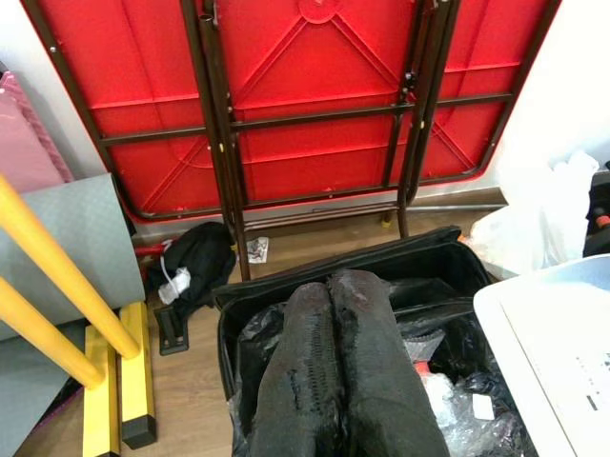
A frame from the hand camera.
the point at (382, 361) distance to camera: 6.6 cm
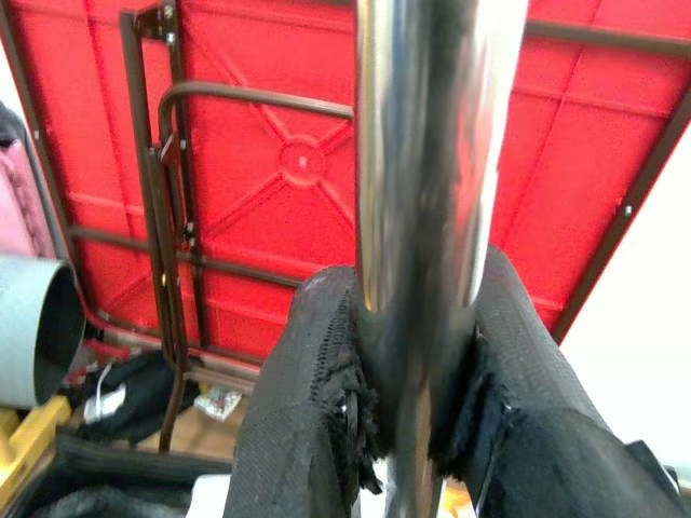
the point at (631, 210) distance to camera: 53.6 cm
